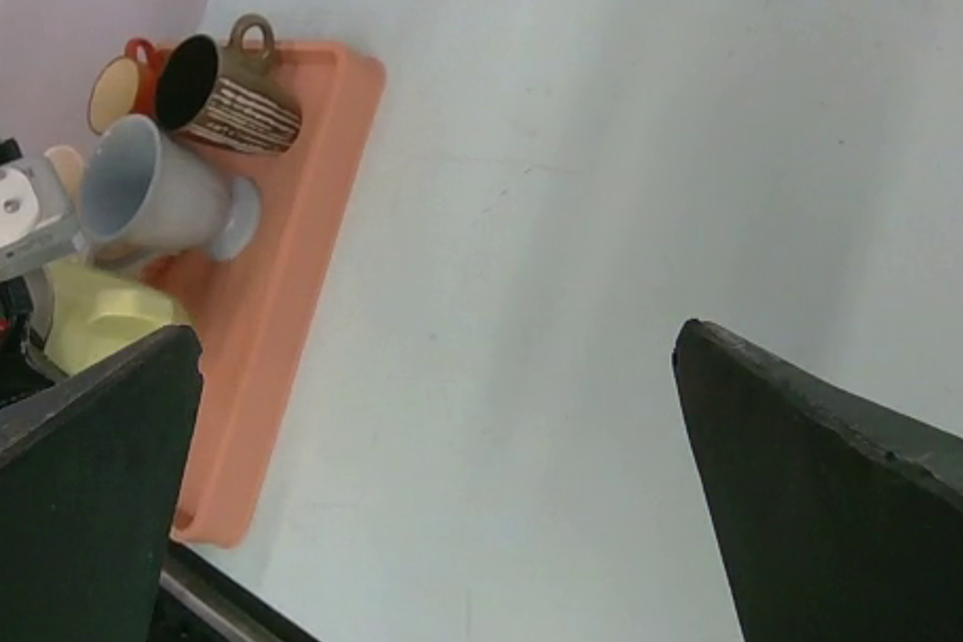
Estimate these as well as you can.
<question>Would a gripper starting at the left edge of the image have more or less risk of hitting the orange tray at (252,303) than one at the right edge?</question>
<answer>more</answer>
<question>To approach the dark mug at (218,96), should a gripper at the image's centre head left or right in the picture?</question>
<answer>left</answer>
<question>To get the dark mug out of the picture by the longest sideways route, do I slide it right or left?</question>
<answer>right</answer>
